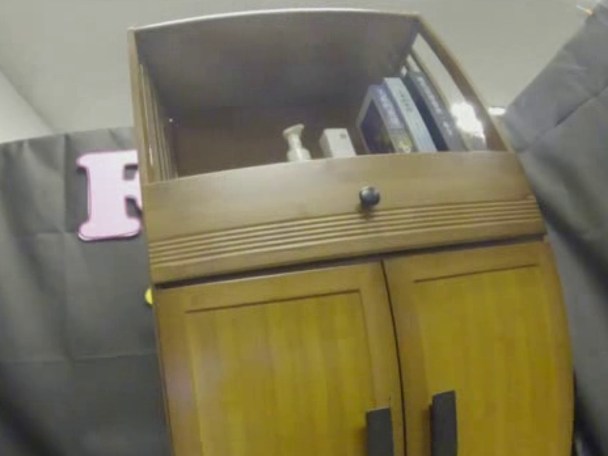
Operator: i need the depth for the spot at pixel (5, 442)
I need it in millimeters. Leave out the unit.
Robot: 747
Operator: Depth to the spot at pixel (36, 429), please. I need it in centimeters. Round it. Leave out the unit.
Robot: 80
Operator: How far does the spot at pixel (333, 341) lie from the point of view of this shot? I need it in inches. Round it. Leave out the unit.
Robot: 20
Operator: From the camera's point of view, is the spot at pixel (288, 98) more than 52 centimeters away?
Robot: yes
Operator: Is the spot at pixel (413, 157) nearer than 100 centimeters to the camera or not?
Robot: yes
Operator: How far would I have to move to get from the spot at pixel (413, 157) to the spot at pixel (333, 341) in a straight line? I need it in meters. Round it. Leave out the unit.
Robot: 0.33
